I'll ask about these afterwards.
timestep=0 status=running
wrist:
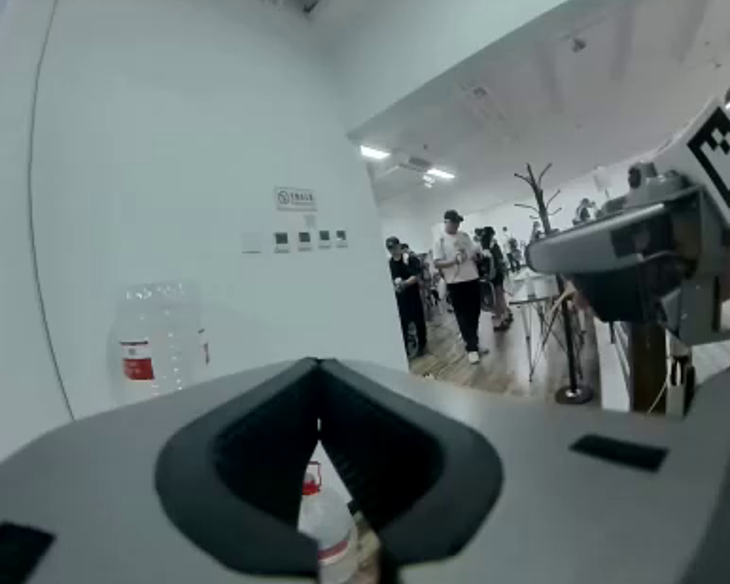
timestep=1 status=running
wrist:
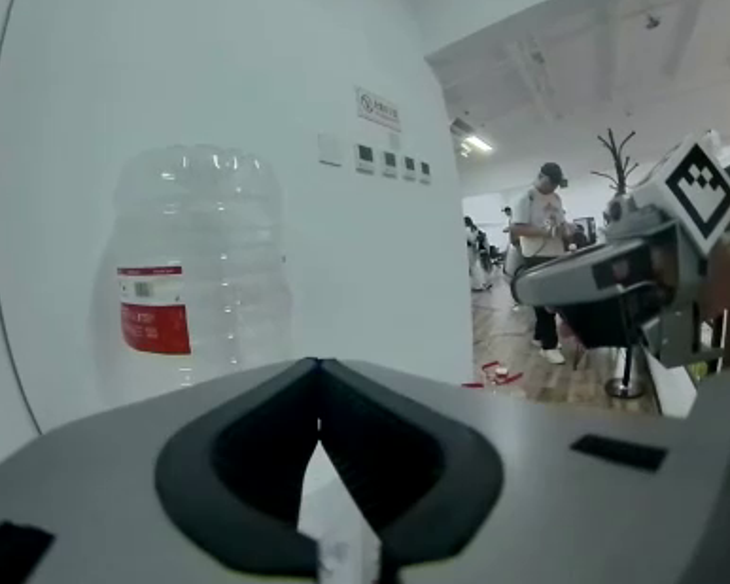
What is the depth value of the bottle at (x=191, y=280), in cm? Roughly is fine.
~27 cm
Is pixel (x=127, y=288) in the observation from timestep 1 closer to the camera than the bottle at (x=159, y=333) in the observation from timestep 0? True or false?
true
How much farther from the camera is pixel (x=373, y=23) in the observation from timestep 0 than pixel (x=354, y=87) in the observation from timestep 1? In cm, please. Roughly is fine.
59 cm
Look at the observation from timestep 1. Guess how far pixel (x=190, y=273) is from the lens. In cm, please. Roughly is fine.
~27 cm
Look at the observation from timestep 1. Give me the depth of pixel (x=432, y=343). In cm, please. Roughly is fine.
~122 cm
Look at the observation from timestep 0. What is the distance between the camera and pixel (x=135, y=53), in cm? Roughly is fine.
~65 cm
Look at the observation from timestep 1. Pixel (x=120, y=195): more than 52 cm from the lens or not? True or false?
false
